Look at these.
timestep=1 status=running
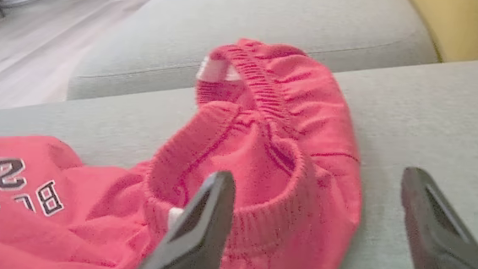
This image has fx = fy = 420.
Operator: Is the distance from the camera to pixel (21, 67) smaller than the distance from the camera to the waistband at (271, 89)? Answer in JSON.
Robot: {"value": false}
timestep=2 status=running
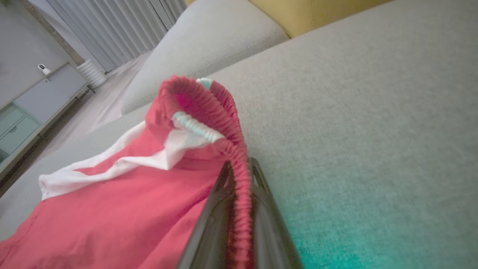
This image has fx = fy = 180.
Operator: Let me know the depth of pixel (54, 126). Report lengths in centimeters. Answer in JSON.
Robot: {"value_cm": 210.8}
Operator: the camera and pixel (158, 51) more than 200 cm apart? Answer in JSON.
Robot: {"value": false}
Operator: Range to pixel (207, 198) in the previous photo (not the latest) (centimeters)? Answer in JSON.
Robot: {"value_cm": 10.0}
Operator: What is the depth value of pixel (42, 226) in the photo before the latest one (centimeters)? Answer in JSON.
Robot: {"value_cm": 20.8}
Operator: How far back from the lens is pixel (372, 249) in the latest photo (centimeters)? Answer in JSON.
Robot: {"value_cm": 8.8}
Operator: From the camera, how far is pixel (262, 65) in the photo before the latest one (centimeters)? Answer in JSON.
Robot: {"value_cm": 25.2}
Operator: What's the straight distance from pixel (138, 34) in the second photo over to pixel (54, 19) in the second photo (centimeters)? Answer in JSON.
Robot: {"value_cm": 122.5}
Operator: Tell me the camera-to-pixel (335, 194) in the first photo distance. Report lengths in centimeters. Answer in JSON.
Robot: {"value_cm": 18.8}
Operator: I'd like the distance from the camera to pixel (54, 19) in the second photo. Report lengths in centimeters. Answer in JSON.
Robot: {"value_cm": 265.1}
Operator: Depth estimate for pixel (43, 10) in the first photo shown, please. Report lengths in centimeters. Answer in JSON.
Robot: {"value_cm": 303.6}
